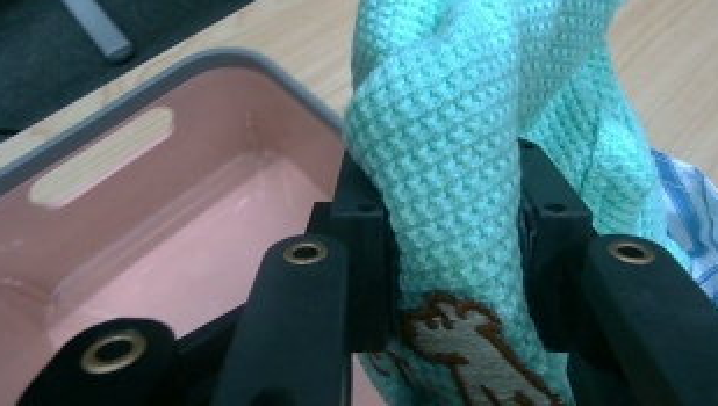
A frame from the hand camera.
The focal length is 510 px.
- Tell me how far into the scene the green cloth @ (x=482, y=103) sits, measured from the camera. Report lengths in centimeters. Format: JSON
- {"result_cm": 7.7}
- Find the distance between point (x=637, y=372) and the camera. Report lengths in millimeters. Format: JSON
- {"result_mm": 58}
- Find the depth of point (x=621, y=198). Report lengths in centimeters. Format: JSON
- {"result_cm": 10.9}
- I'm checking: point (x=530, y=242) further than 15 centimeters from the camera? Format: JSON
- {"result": false}
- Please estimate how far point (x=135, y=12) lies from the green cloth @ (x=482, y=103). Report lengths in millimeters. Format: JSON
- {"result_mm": 1613}
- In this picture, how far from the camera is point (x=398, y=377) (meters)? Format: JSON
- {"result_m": 0.097}
